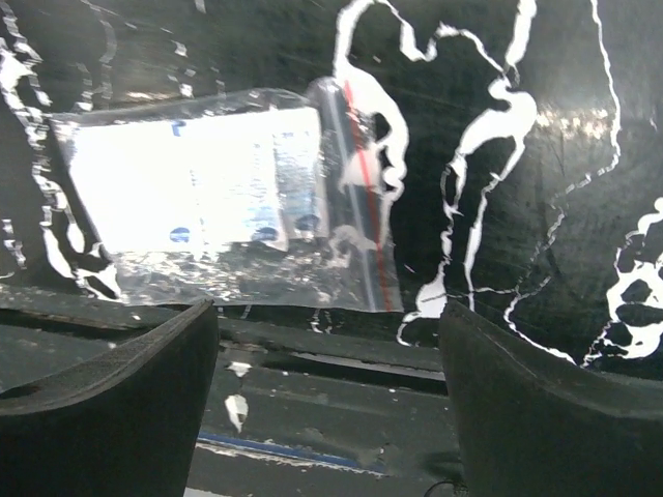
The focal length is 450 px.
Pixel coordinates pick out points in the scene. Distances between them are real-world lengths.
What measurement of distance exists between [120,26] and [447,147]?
120 mm

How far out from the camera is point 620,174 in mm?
143

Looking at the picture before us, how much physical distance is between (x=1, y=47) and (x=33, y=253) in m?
0.096

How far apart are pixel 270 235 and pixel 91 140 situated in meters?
0.081

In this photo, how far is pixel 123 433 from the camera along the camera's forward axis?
8.1cm

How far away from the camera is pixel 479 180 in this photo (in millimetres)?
155

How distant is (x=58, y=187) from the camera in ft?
0.642

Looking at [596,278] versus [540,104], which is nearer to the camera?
[540,104]

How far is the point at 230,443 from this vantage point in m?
0.263

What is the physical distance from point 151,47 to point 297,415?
18.7 centimetres

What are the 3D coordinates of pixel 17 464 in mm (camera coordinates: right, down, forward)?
(-39, 27, 55)

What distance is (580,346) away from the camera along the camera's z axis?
179mm

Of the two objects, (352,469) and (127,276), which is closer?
(127,276)

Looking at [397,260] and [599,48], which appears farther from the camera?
[397,260]

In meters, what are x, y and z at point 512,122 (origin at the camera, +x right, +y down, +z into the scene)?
(0.058, -0.040, 0.143)

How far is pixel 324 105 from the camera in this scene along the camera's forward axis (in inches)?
6.04

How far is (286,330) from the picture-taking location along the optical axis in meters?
0.212
